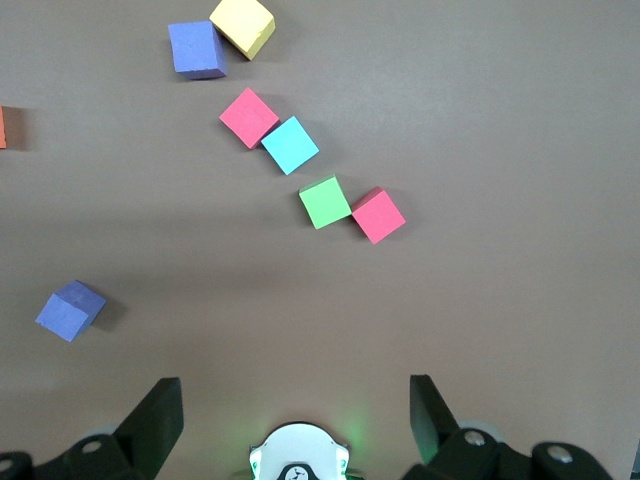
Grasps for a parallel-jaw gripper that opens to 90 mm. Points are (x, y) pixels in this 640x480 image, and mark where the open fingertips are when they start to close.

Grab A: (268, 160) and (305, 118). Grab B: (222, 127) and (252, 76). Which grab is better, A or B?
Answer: A

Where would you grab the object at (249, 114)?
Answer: [[252, 154], [294, 110]]

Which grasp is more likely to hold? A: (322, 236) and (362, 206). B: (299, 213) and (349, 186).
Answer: B

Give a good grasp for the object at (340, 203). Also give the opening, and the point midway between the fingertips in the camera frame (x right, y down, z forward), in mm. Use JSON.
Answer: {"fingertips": [[301, 211], [348, 189]], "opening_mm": 78, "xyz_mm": [4, -63, 599]}

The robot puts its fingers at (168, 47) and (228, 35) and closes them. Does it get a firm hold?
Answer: Yes

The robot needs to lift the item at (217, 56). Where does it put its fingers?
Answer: [[170, 53], [228, 42]]

